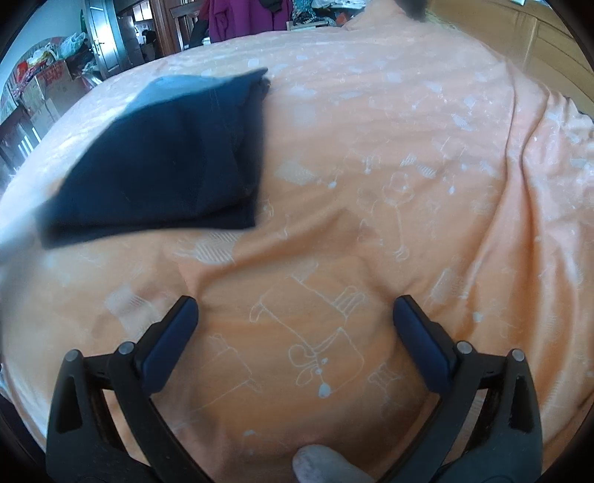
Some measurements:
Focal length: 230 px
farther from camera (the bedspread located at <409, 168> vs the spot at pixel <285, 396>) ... the bedspread located at <409, 168>
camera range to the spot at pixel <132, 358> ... 58 mm
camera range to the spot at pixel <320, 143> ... 181 mm
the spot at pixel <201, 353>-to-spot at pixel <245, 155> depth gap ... 61 mm
